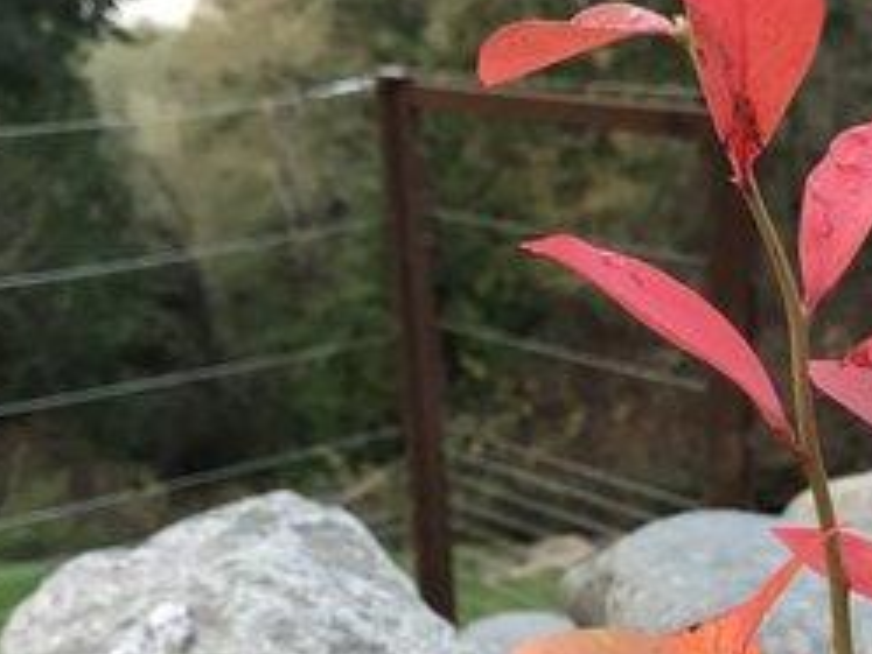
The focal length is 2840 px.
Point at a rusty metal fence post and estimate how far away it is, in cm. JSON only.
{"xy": [414, 344], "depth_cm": 492.5}
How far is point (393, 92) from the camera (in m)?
4.79
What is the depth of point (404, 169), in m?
4.84
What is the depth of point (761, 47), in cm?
195.1
